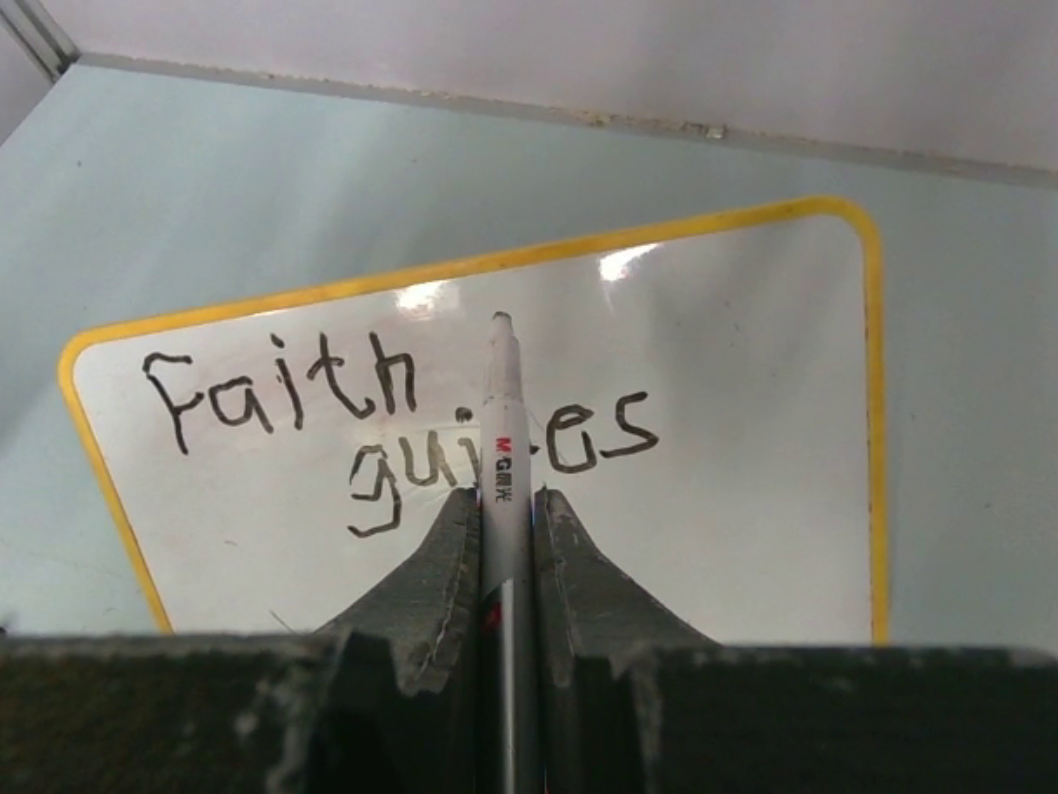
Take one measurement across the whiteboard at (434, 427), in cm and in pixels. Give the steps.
Physical size: about 29.8 cm
Opposite edges: (82, 435), (880, 418)
Size in pixels = sqrt((880 - 82)^2 + (435 - 418)^2) = 798 px
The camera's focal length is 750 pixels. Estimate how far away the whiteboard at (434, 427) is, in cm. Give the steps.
Distance from the camera = focal length * physical size / size in pixels = 750 * 29.8 / 798 = 28.0 cm
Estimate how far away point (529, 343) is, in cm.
26.4
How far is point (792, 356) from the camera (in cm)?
25.9
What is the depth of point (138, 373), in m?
0.277
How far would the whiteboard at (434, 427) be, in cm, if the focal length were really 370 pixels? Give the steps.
Distance from the camera = focal length * physical size / size in pixels = 370 * 29.8 / 798 = 13.8 cm
